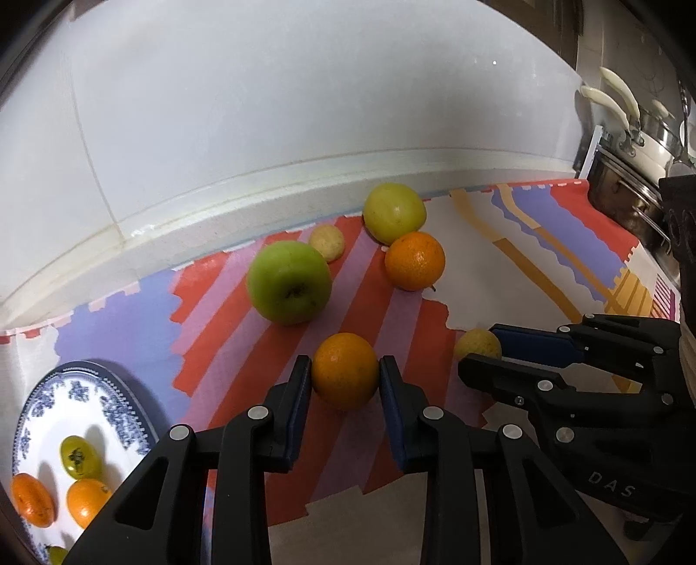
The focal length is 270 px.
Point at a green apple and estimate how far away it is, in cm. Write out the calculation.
Position in the image: (289, 283)
Opposite edges: (281, 241), (297, 324)
Apparent size = √((297 − 281)² + (324 − 241)²) = 85 px
Real size ≈ 4.7 cm
Distance = focal length × real size / apparent size = 270 × 4.7 / 85 = 14.9 cm
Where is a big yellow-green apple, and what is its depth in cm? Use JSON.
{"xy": [394, 213], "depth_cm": 18.6}
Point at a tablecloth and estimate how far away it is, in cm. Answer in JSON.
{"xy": [544, 244], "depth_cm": 23.1}
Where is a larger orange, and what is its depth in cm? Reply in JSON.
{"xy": [414, 260], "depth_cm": 16.1}
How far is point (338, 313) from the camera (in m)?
0.17
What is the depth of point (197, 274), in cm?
18.5
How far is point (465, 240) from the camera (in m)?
0.22
